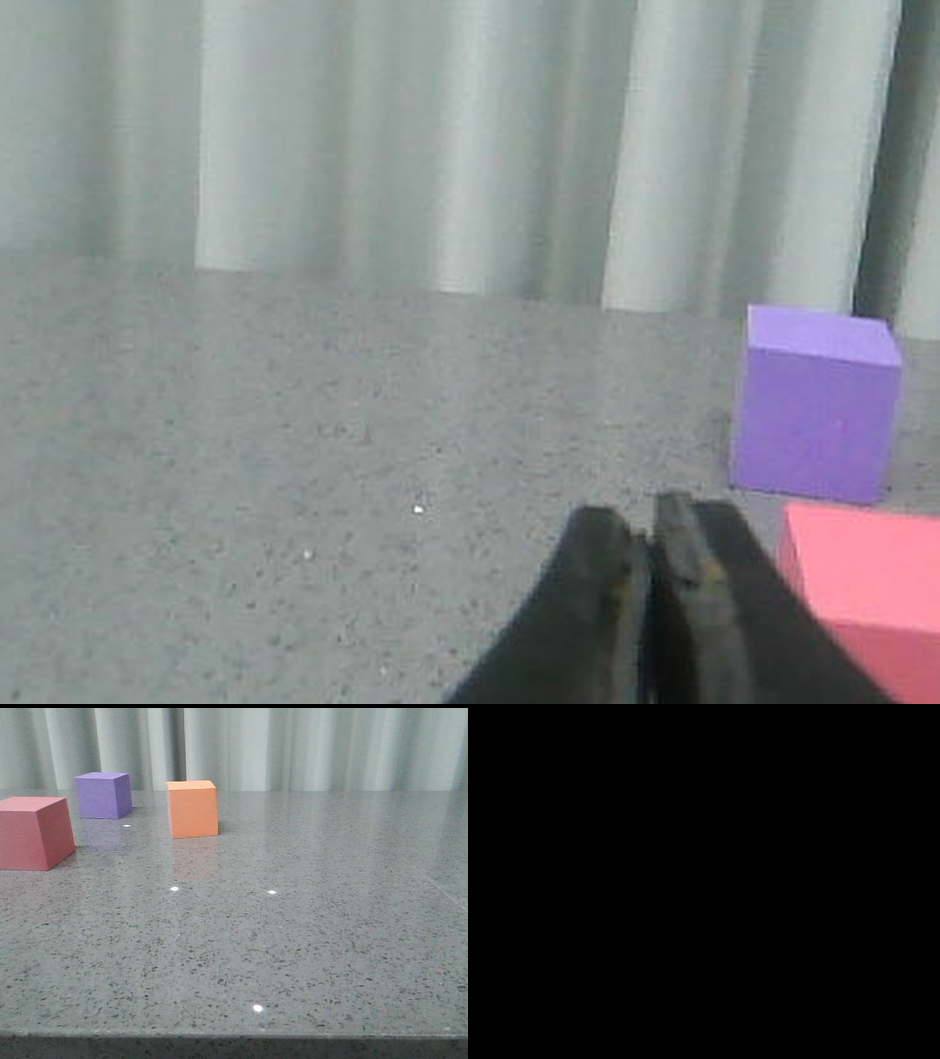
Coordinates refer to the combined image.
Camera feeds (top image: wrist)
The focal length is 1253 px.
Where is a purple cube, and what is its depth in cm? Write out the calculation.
Location: (815, 403)
Endpoints: (739, 395), (894, 414)
Size in pixels = √((894 − 739)² + (414 − 395)²) = 156 px
Real size ≈ 6.1 cm
Depth = focal length × real size / size in pixels = 1253 × 6.1 / 156 = 49.0 cm
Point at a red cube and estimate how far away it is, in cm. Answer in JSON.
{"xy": [928, 636], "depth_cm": 29.4}
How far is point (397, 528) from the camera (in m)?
0.438
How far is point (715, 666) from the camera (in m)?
0.084
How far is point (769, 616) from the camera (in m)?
0.090
